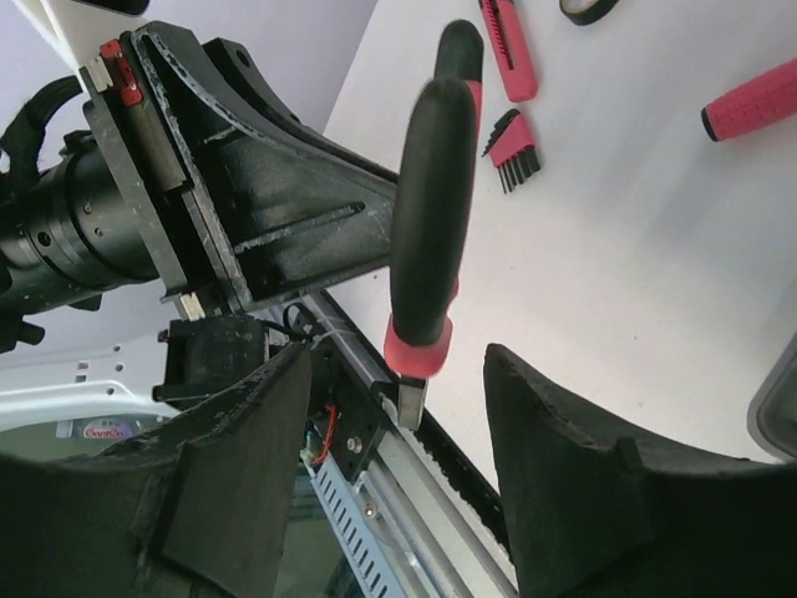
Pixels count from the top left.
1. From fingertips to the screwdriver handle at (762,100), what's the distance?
roughly 0.208m
